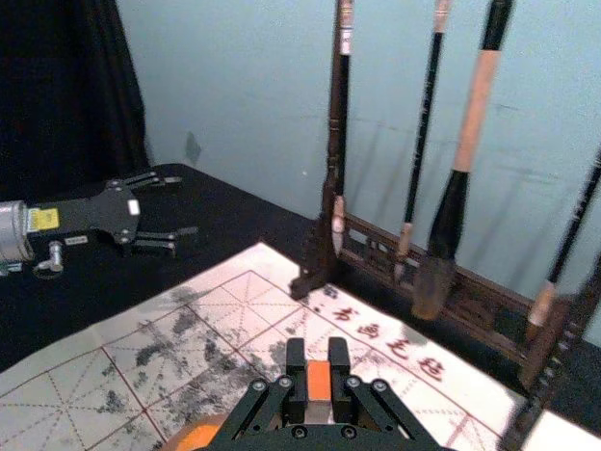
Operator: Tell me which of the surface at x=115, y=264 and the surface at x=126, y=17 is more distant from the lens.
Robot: Comparing the surface at x=115, y=264 with the surface at x=126, y=17, the object at greater depth is the surface at x=126, y=17.
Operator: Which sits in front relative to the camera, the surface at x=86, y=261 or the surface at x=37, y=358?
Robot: Of the surface at x=37, y=358 and the surface at x=86, y=261, the one nearer the lens is the surface at x=37, y=358.
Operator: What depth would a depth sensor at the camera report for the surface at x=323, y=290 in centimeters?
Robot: The surface at x=323, y=290 is at a depth of 46.4 cm.
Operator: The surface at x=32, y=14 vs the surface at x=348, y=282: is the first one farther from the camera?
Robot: Yep.
